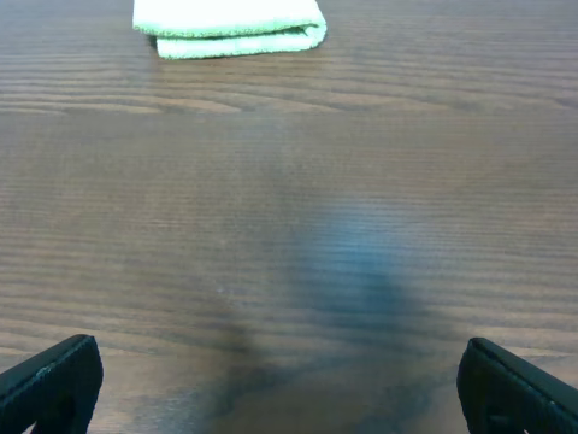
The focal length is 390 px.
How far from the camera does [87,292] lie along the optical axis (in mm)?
211

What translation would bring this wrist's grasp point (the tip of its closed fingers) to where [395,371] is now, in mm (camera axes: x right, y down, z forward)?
(55, 41, 94)

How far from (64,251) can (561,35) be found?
1.427 feet

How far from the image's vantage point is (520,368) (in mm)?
77

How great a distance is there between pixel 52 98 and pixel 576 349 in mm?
383

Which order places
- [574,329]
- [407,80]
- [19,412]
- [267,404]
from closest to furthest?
[19,412] < [267,404] < [574,329] < [407,80]

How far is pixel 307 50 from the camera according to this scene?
0.340 metres

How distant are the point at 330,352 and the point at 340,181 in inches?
4.32

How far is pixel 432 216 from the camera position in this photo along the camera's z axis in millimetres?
240

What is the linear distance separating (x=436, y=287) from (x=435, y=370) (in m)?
0.044

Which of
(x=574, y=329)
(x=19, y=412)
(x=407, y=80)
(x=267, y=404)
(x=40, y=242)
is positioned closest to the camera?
(x=19, y=412)

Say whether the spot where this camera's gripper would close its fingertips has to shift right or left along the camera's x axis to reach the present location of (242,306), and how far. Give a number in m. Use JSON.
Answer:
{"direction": "left", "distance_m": 0.021}

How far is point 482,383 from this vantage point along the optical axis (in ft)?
0.285

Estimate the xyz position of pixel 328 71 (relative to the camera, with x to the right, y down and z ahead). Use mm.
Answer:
(32, -119, 322)

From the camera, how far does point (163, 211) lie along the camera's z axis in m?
0.242

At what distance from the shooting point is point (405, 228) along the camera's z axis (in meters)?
0.235

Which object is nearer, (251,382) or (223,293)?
(251,382)

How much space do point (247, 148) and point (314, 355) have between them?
14.6 centimetres

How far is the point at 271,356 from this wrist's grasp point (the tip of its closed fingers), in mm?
104

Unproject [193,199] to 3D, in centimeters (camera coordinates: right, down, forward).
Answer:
(-6.1, -1.1, 24.7)

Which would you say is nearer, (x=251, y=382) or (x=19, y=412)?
(x=19, y=412)

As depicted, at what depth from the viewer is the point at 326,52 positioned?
33.8 centimetres

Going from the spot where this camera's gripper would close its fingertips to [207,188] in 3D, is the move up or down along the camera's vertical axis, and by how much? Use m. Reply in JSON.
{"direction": "up", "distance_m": 0.052}

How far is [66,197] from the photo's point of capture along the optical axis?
248 millimetres

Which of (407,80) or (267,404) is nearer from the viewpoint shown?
(267,404)

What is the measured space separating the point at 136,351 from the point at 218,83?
21.4 cm

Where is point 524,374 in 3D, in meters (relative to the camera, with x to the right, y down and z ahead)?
(0.044, 0.030, 0.074)
